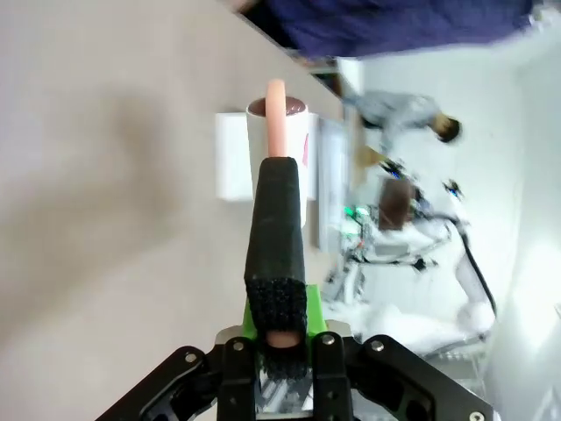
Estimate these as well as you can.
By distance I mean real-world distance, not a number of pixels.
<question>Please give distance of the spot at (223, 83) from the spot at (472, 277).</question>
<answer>Somewhere around 98 centimetres.</answer>
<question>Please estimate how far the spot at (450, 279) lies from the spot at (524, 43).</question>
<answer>Around 288 centimetres.</answer>
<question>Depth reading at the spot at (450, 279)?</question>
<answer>Somewhere near 348 centimetres.</answer>
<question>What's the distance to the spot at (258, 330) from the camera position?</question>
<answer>Roughly 11 centimetres.</answer>
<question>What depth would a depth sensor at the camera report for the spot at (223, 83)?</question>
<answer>Depth: 35 centimetres.</answer>
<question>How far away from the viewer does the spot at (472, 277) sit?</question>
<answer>Roughly 94 centimetres.</answer>
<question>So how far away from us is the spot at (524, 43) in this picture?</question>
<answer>About 221 centimetres.</answer>
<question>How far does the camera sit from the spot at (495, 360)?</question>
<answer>Depth: 343 centimetres.</answer>
